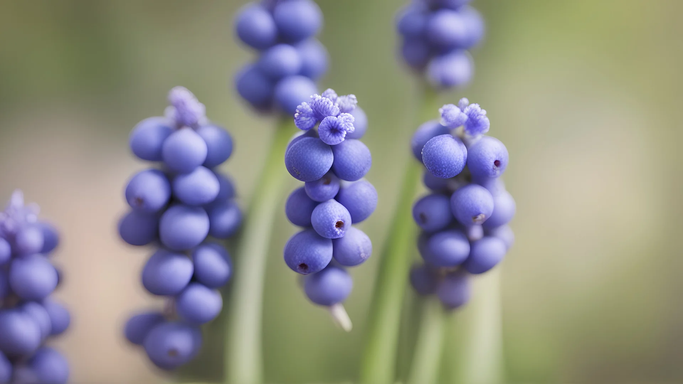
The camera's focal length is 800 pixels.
- What's the span of the purple flower cluster located at <180, 226> along its longest direction?
Options: 0.005 m | 0.010 m | 0.018 m | 0.036 m
- 0.036 m
- distance camera the round purple bud located at <167, 272>
Options: 0.054 m | 0.185 m | 0.100 m
- 0.100 m
- How wide is the purple flower cluster located at <180, 226> where the fingers would close on it?
- 0.015 m.
- Now find how far the round purple bud located at <167, 272> is from the purple flower cluster located at <180, 226>.
- 0.006 m.
